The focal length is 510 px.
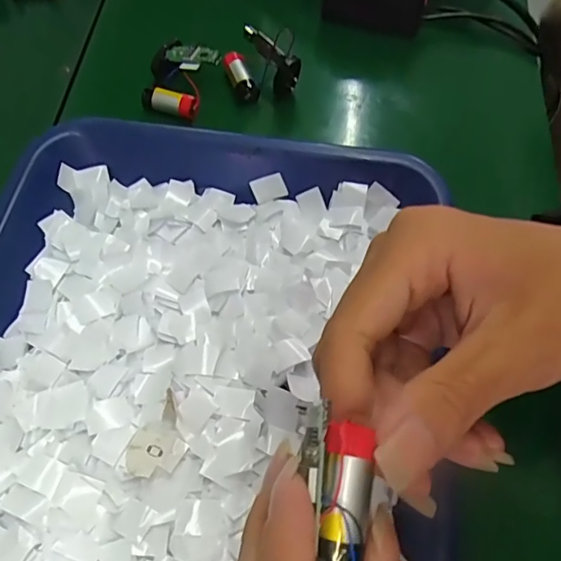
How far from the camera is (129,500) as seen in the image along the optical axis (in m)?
0.23

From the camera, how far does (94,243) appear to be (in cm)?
29.5

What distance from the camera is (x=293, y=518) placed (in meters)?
0.12

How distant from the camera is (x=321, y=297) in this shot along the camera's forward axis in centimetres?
27.2

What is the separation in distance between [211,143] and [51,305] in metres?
0.13

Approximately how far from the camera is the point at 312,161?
0.30 meters

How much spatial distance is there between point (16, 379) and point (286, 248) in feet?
0.51

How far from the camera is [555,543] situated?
27.0 centimetres

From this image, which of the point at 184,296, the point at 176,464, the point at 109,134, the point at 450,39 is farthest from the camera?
the point at 450,39

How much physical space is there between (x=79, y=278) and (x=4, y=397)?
71mm

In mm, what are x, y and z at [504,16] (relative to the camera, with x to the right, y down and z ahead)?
(172, -203, 382)

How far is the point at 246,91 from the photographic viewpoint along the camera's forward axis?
358mm

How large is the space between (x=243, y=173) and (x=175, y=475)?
0.571 ft

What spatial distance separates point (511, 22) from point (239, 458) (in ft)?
1.22

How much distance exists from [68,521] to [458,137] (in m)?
0.46

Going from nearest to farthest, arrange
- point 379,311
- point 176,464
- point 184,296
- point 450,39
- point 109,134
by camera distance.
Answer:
point 379,311 < point 176,464 < point 184,296 < point 109,134 < point 450,39

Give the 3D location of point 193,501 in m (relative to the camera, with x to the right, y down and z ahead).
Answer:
(-0.039, 0.101, 0.233)

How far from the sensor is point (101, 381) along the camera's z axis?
258 mm

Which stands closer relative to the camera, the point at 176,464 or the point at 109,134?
the point at 176,464

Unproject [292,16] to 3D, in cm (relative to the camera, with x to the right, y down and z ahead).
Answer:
(1.1, -24.6, 47.0)

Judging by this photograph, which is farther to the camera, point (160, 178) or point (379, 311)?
point (160, 178)

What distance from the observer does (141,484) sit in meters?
0.24

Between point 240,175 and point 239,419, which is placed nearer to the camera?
point 239,419
